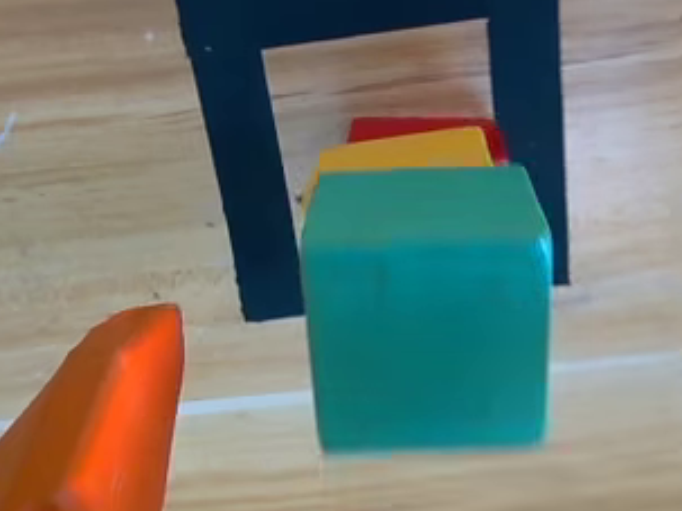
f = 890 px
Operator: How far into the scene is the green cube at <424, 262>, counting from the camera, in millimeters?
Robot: Close to 138 millimeters.
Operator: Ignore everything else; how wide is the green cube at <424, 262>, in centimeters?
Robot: I'd put it at 3.9 centimeters.
